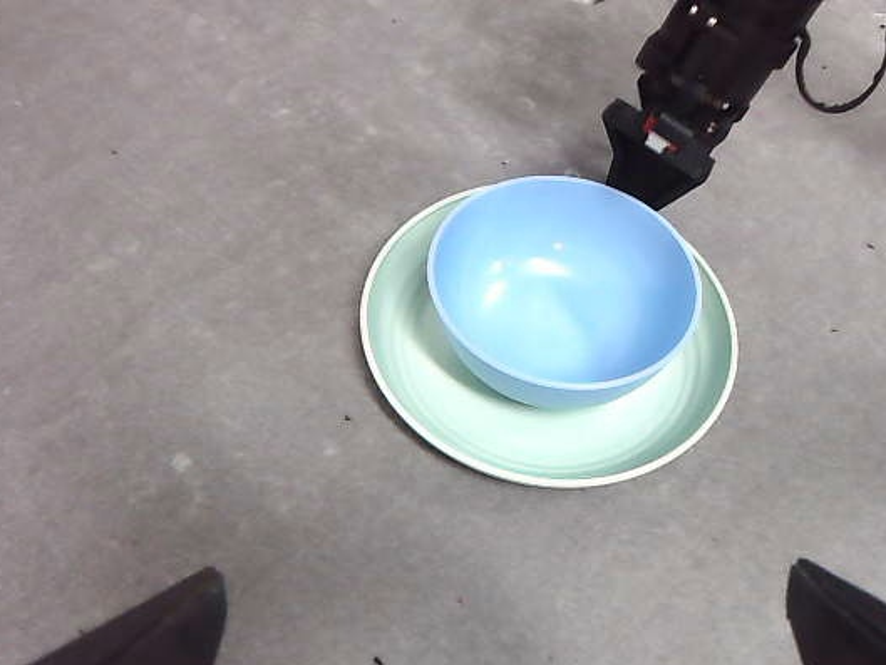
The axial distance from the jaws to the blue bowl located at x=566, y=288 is 13 inches.
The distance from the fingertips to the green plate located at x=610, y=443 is 11 inches.
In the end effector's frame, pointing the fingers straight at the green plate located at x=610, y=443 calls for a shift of 2 inches to the right and 3 inches down.
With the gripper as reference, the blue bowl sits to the right.
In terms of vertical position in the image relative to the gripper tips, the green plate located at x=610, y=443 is further up.
